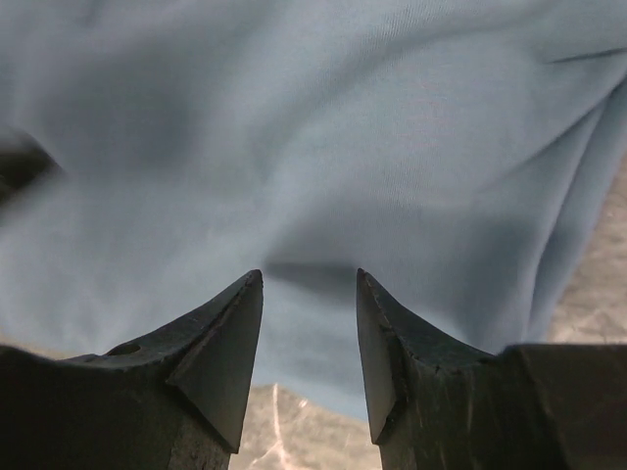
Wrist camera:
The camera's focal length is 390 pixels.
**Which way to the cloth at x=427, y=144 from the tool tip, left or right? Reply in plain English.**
Easy: right.

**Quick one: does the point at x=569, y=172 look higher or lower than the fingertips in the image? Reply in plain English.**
The point at x=569, y=172 is higher in the image.

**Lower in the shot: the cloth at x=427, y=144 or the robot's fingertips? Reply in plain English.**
In the shot, the robot's fingertips appear lower than the cloth at x=427, y=144.

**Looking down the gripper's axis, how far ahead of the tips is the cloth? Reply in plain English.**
The cloth is 44 millimetres ahead.

